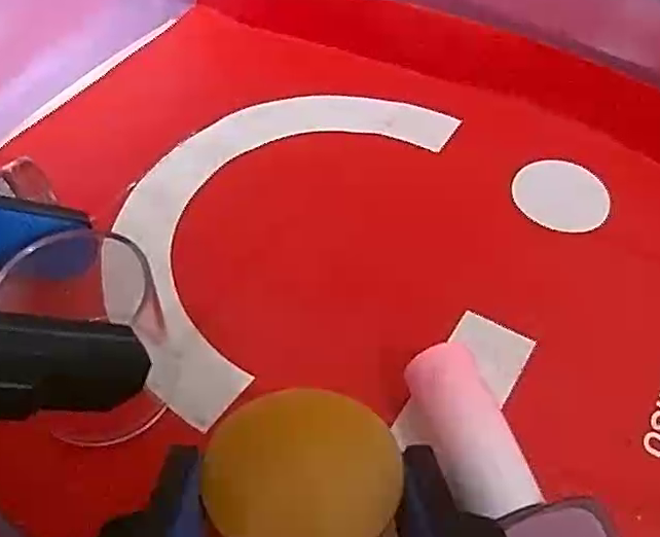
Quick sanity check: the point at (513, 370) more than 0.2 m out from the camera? nope
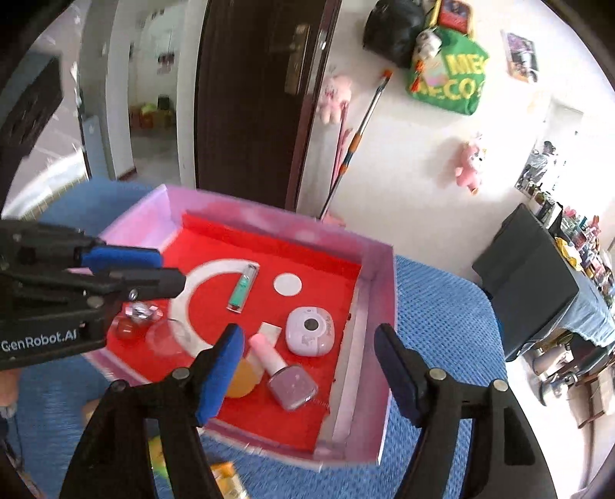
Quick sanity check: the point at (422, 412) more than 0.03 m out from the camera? yep
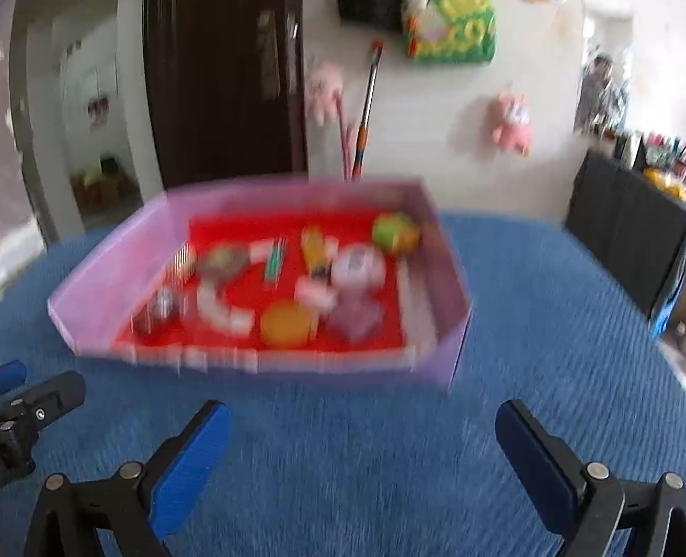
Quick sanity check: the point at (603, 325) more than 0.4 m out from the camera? nope
